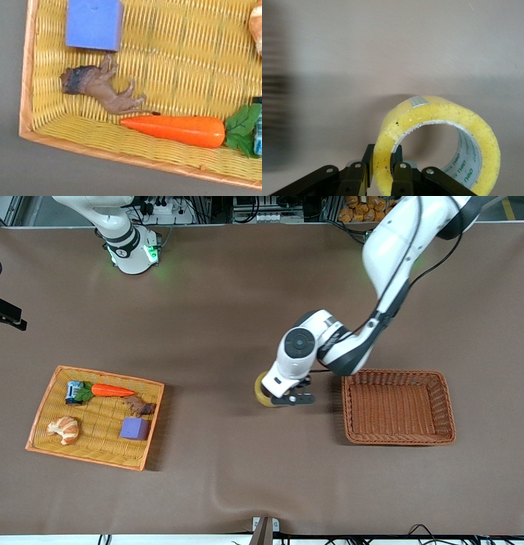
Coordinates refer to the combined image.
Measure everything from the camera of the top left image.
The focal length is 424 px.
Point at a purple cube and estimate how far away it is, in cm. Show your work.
Pixel: (92, 21)
Edge pixels: (65, 19), (122, 24)
Apparent size = sqrt((122 - 65)^2 + (24 - 19)^2) = 57 px
Physical size: about 6.7 cm
Distance from the camera = focal length * physical size / apparent size = 424 * 6.7 / 57 = 49.8 cm
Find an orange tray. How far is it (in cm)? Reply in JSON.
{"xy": [34, 21], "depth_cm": 50.2}
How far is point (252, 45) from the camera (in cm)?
57.1
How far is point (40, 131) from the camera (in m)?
0.537
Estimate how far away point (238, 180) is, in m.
0.550
